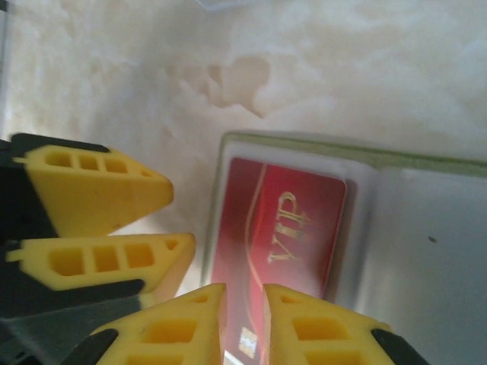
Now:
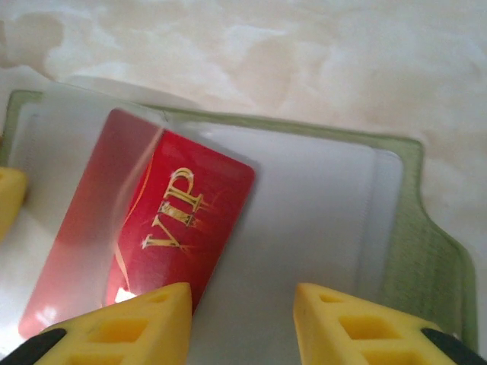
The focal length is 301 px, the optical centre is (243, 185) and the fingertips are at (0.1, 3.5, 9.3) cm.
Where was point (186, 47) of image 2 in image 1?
[404, 75]
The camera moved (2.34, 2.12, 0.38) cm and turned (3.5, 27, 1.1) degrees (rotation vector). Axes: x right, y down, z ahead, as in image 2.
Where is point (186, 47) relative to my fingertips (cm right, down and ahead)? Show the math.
In image 1: (404, 75)
Lens distortion: small
Corrected for the turn = (404, 75) rotated by (-3.5, -27, -1.1) degrees = (246, 106)
Shift in x = 246 - 186 = 60 px
Pixels from centre = 246 - 243 = 3 px
Depth = (focal length * move right - pixels from centre * move ahead) / shift = (301 * 2.34 - 3 * 0.38) / 60 = (704.34 - 1.14) / 60 = 703.2 / 60 = 11.7 cm
Right of the camera = (x - centre x) * depth / focal length = (186 - 243) * 11.7 / 301 = -2.2 cm
Down from the camera = (y - centre y) * depth / focal length = (47 - 185) * 11.7 / 301 = -5.4 cm
Offset = (right, down, depth) - fingertips = (-2.2, -5.4, 11.7) - (0.1, 3.5, 9.3) = (-2.3, -8.9, 2.4) cm
Is that point where the fingertips would close? no
